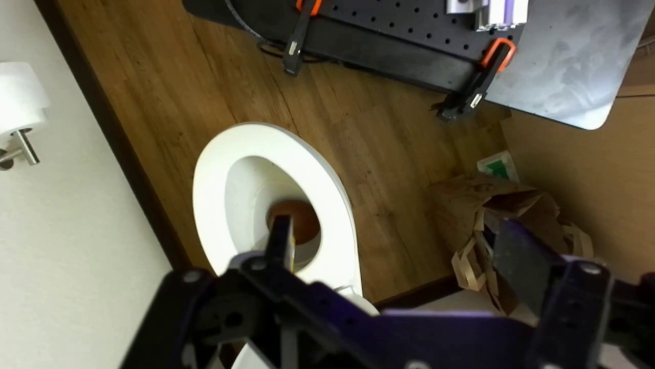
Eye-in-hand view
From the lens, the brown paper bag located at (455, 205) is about 103.6 cm away.
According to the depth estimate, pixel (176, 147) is 129.2 cm from the camera.
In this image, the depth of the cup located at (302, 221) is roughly 102.4 cm.
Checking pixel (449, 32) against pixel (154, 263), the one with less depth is pixel (449, 32).
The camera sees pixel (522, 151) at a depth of 112.8 cm.
